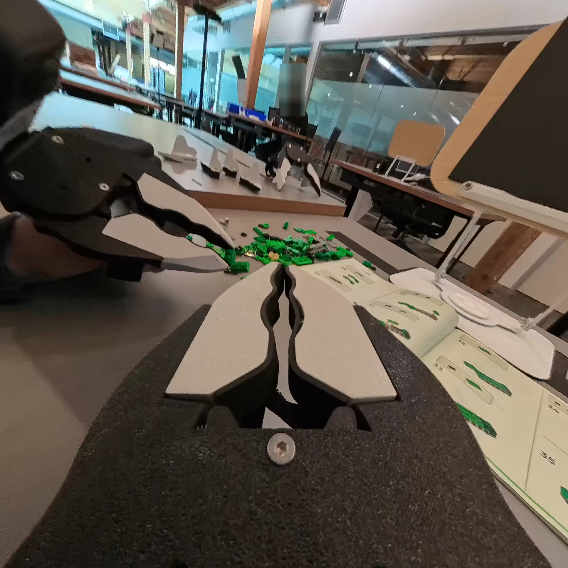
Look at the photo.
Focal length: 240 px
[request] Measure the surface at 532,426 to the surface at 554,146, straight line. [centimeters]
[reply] About 33.0 cm.
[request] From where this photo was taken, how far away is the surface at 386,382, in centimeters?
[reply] About 6.7 cm.
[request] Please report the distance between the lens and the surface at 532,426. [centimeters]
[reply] About 21.9 cm.
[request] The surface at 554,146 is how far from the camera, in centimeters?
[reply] About 29.6 cm.
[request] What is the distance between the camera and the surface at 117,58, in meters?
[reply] About 4.606 m.
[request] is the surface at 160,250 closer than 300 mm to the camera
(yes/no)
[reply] Yes.
